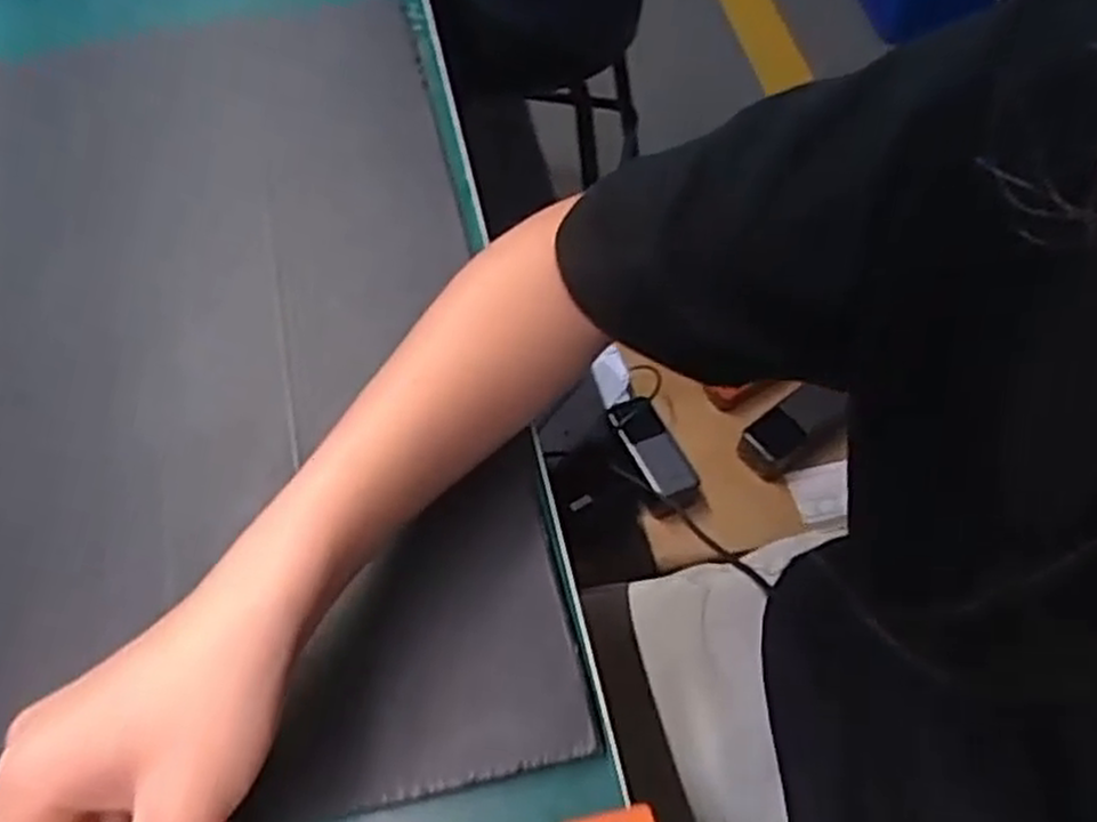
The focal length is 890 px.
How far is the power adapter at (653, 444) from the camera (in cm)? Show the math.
Opposite edges: (622, 401), (687, 505)
Physical size ≈ 13.9 cm
Apparent size = √((687 − 622)² + (505 − 401)²) = 123 px
Distance from the camera = focal length × physical size ÷ apparent size = 890 × 13.9 ÷ 123 = 100.6 cm
